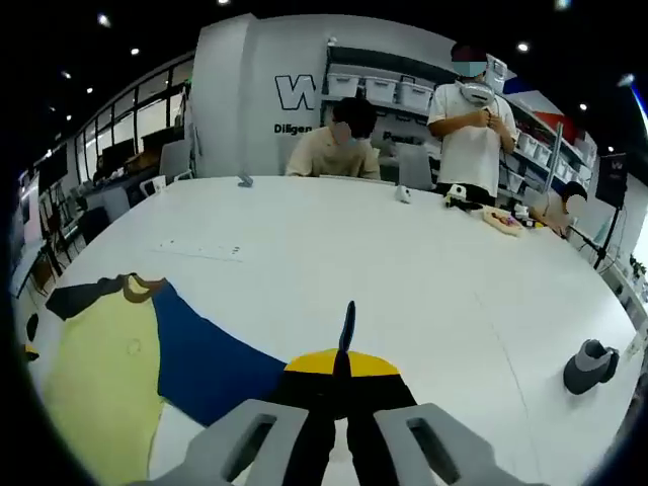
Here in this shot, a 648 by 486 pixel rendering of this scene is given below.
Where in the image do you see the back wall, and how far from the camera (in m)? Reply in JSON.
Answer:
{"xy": [253, 81], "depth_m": 1.817}

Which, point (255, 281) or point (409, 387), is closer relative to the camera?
point (409, 387)

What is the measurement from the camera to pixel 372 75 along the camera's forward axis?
1.78 metres

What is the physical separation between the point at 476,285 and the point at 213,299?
1.659 feet

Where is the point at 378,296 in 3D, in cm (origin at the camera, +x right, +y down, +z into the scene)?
(7.2, 7.1, 34.7)

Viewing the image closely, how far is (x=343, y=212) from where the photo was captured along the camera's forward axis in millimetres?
612

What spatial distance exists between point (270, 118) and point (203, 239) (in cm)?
234.3

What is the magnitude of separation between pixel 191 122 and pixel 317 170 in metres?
2.00

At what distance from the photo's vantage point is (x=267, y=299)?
1.063ft

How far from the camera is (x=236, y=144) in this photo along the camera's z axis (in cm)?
206.1

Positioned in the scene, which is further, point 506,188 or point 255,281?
point 506,188

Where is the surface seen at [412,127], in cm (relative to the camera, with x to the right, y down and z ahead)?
(90.7, -147.4, 207.4)

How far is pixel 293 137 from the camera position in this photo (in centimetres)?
227.0

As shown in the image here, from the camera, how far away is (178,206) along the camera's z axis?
0.61 m

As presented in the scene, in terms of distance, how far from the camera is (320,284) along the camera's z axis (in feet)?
1.19

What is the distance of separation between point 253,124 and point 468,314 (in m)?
2.75

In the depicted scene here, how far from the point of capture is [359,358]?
0.316 feet

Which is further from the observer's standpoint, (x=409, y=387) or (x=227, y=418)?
(x=409, y=387)
